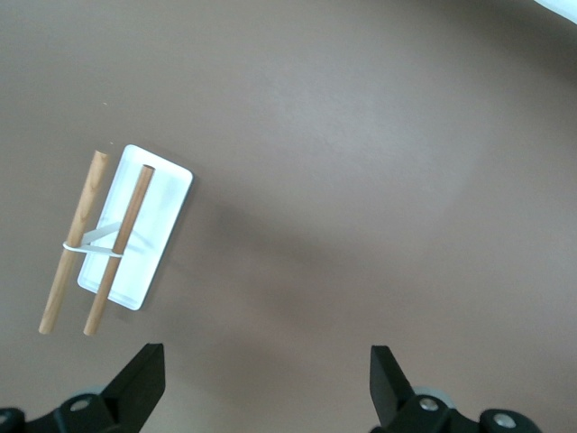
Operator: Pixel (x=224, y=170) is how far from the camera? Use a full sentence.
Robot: The photo places pixel (x=224, y=170) at a depth of 512 millimeters.
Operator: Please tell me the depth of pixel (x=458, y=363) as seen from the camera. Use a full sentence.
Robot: The camera sees pixel (x=458, y=363) at a depth of 553 millimeters.
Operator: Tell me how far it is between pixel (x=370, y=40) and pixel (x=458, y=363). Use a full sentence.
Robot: The straight-line distance between pixel (x=370, y=40) and pixel (x=458, y=363) is 506 millimeters.
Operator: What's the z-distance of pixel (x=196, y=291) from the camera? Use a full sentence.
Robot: Pixel (x=196, y=291) is at a depth of 549 millimeters.
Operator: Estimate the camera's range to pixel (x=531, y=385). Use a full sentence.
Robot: The photo places pixel (x=531, y=385) at a depth of 554 millimeters.
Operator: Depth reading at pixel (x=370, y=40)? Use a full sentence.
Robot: Pixel (x=370, y=40) is at a depth of 471 millimeters.
